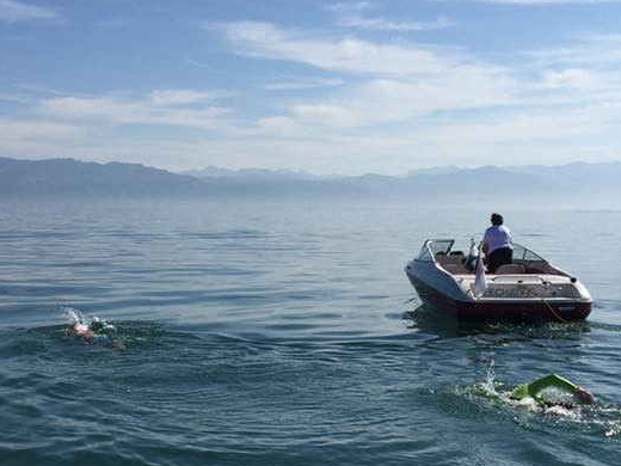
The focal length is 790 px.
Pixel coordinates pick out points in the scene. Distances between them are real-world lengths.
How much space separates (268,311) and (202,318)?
6.78 feet

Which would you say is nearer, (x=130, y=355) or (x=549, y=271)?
(x=130, y=355)

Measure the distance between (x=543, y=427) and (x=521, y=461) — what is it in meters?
1.26

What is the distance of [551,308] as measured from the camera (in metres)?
17.1

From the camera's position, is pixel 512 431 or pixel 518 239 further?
pixel 518 239

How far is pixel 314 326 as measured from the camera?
58.0 ft

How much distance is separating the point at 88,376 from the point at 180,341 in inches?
127

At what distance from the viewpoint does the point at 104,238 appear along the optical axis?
4688 cm

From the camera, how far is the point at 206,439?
354 inches

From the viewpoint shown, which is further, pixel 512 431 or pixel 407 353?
pixel 407 353

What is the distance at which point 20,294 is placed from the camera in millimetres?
21783

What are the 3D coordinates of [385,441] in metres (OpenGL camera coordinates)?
(0.88, -2.45, -9.05)

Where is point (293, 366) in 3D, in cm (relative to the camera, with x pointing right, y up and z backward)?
(-29, -227, -1319)

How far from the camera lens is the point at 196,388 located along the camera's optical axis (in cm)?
1143

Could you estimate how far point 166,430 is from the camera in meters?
9.28

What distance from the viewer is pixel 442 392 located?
37.1 feet

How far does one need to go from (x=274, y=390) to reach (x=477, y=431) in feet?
10.8

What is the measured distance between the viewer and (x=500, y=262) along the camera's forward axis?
19.3m

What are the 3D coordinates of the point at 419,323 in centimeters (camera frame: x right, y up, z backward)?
(259, -215, -1854)

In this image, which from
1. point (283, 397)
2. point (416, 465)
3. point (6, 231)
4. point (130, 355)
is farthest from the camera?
point (6, 231)

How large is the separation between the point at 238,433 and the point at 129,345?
5.58 meters

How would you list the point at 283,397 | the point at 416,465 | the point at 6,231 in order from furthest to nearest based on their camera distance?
the point at 6,231
the point at 283,397
the point at 416,465

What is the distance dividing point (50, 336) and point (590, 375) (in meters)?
9.94
